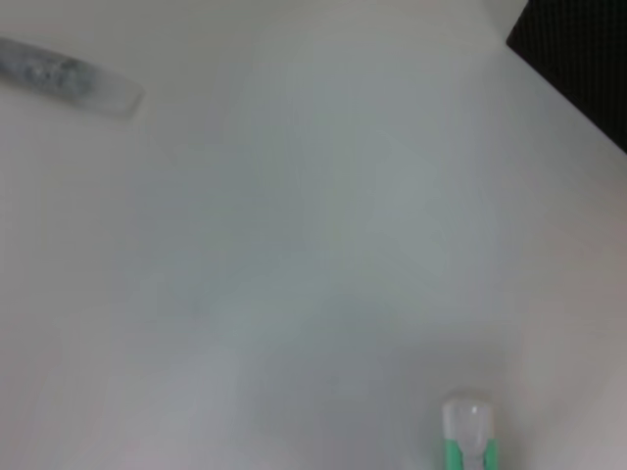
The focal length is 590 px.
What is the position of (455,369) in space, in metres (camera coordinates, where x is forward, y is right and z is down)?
(0.196, 0.044, 0.044)

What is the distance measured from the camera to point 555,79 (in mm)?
206

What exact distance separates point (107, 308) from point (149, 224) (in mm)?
32

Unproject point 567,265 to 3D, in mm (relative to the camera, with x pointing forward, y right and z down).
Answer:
(201, 83, 10)

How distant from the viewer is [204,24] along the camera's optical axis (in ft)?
0.72

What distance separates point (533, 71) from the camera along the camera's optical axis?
212 mm

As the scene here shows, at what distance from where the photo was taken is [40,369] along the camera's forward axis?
201 mm

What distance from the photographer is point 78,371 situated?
20.1 cm

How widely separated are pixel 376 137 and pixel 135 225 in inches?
3.55

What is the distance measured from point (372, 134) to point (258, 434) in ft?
0.36

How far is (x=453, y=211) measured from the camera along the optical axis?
0.672ft

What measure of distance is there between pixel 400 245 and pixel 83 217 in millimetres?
111

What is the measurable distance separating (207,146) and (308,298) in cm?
6.5

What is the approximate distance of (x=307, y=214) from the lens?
8.13 inches

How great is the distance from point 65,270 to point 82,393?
42 mm

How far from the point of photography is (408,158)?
0.684ft

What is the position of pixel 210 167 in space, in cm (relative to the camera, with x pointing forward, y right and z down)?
(21.1, -3.9, -2.4)

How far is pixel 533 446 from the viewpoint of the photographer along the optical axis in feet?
0.63
